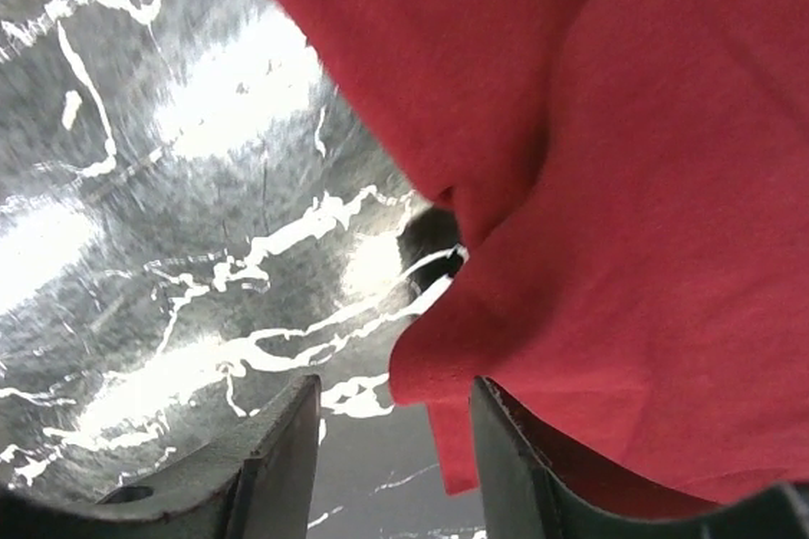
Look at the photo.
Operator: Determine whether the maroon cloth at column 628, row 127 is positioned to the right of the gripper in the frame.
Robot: yes
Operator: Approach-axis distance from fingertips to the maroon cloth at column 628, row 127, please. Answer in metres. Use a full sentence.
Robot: Along the tool axis, the maroon cloth at column 628, row 127 sits beyond the tool tip by 0.043 m.
